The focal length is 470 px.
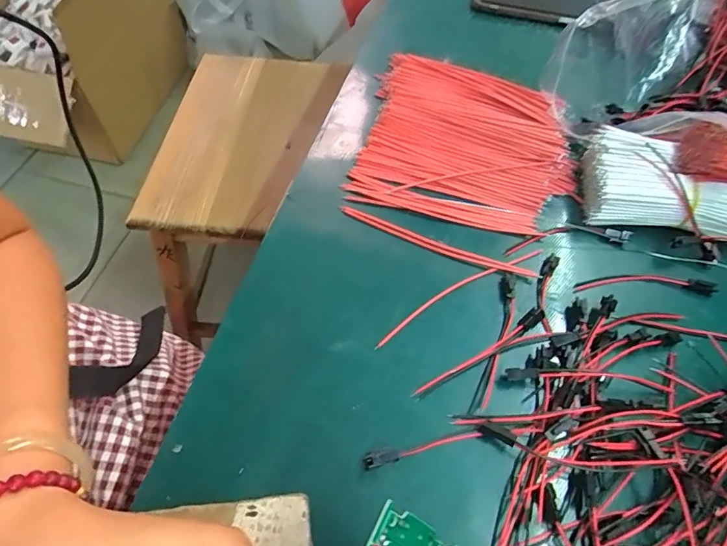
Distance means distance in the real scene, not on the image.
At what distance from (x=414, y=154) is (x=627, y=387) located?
21.8cm

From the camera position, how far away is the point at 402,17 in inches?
42.82

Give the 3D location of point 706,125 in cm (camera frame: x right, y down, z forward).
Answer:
(23.5, -10.1, 32.5)

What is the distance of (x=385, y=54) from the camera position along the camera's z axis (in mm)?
1261

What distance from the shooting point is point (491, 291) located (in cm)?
32.0

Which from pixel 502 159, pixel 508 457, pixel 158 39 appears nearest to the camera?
pixel 508 457

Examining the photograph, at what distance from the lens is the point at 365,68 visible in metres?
1.393

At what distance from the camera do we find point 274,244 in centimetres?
33.6

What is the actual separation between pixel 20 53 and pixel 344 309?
127.9 centimetres

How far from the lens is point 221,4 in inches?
51.62

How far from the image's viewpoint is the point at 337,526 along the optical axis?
23.9 cm

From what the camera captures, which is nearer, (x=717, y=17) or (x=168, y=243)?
(x=717, y=17)

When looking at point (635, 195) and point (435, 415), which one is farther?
point (635, 195)

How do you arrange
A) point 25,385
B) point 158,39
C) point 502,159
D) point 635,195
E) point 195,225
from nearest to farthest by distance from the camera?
point 25,385, point 635,195, point 502,159, point 195,225, point 158,39

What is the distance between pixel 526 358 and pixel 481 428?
2.38 inches

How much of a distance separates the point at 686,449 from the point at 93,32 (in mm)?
1606

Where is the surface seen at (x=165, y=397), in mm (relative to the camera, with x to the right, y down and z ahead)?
(-163, 103, 392)

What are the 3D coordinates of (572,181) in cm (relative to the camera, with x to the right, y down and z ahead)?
(16.3, -7.2, 37.1)

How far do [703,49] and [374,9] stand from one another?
94.9 centimetres

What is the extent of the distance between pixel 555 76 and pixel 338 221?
283 mm

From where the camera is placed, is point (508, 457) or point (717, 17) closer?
point (508, 457)

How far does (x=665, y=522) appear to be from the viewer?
0.246m

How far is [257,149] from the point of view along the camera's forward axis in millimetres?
693
